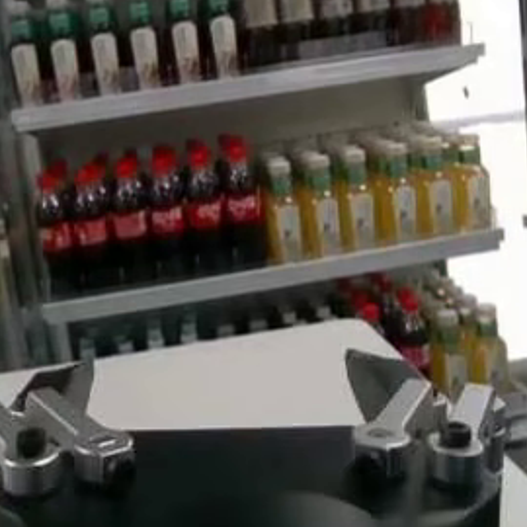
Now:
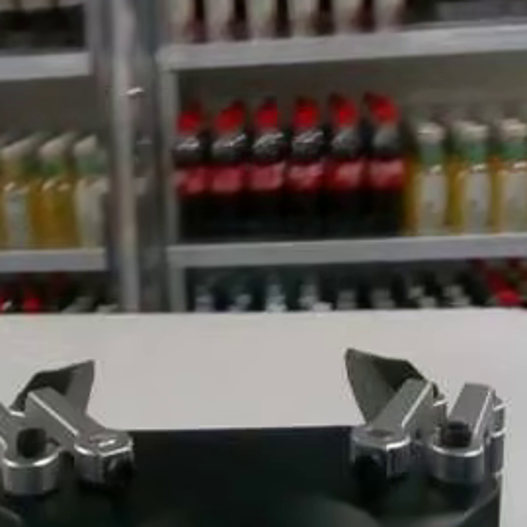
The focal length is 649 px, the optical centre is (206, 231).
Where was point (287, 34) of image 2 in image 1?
[135, 87]
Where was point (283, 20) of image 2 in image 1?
[130, 74]
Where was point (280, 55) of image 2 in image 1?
[131, 107]
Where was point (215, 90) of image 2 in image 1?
[74, 147]
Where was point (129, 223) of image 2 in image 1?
[2, 286]
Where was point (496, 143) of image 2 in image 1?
[339, 170]
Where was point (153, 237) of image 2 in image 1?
[24, 298]
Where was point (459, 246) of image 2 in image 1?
[320, 269]
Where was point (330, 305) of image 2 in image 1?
[211, 339]
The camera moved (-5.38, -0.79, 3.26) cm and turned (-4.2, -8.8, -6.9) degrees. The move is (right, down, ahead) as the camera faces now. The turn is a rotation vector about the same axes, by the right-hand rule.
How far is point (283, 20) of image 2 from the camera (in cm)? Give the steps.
In image 1: (130, 74)
Lens distortion: small
Corrected for the turn = (130, 74) rotated by (4.2, 8.8, 6.9) degrees = (252, 21)
Shift in x = 252 - 283 = -31 px
Pixels from centre = 252 - 206 = 46 px
Depth = (focal length · move right - pixels from centre · move ahead) / shift = (649 · (-5.38) - 46 · 3.26) / (-31) = (-3491.62 - 149.96) / (-31) = -3641.58 / (-31) = 117.5 cm
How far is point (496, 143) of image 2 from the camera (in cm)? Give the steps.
In image 1: (339, 170)
Lens distortion: small
Corrected for the turn = (339, 170) rotated by (4.2, 8.8, 6.9) degrees = (458, 141)
Shift in x = 458 - 496 = -38 px
Pixels from centre = 458 - 206 = 252 px
Depth = (focal length · move right - pixels from centre · move ahead) / shift = (649 · (-5.38) - 252 · 3.26) / (-38) = (-3491.62 - 821.52) / (-38) = -4313.14 / (-38) = 113.5 cm
